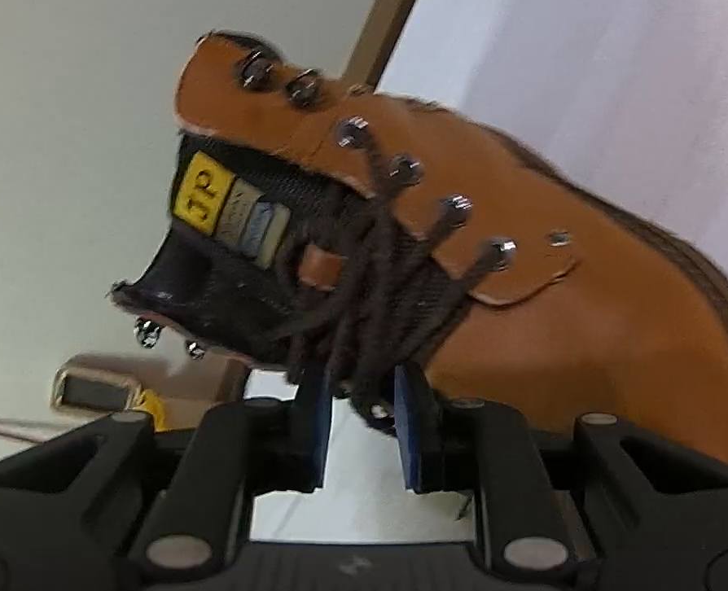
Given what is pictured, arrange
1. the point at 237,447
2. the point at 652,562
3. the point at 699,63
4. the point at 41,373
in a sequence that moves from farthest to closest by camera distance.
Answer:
the point at 41,373 → the point at 699,63 → the point at 237,447 → the point at 652,562

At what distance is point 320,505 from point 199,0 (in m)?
1.330

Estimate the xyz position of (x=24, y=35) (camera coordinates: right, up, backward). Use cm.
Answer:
(-81.3, 60.3, -117.1)

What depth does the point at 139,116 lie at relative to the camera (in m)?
1.429

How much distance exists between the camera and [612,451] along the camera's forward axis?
0.239 ft

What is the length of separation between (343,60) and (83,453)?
1.650 meters

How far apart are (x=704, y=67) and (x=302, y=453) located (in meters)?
0.199

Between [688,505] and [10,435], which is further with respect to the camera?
[10,435]

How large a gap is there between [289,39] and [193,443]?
1571 mm

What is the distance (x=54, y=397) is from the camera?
1.775 m

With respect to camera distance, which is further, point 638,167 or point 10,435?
point 10,435

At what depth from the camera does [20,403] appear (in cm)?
176.1

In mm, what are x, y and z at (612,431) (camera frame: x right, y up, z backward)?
(35, -20, -78)

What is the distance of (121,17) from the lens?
1.257 metres

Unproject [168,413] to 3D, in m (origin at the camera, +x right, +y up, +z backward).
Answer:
(-0.612, -0.378, -1.804)

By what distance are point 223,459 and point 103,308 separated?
5.935 feet

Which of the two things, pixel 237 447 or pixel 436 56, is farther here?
pixel 436 56

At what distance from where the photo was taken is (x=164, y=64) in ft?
4.522

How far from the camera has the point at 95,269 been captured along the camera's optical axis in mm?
1626

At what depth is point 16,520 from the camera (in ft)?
0.184

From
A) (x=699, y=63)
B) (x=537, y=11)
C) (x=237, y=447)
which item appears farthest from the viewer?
(x=537, y=11)

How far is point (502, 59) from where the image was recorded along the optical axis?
28.2cm

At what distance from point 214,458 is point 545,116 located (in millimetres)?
233
